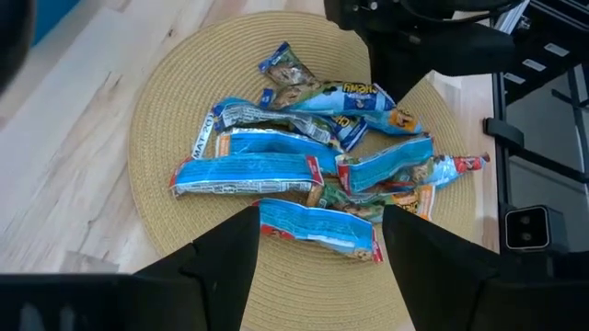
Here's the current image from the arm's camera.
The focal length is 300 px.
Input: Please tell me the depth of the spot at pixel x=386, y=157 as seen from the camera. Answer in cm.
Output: About 30.5 centimetres
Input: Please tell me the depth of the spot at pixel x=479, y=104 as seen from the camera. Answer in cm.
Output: About 41.0 centimetres
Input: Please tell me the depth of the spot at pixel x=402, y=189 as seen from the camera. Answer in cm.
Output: About 29.7 centimetres
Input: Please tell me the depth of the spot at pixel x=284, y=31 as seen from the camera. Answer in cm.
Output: About 36.0 centimetres
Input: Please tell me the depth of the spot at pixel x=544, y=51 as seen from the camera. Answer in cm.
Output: About 56.3 centimetres
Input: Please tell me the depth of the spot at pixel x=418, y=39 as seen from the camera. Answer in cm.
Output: About 22.5 centimetres
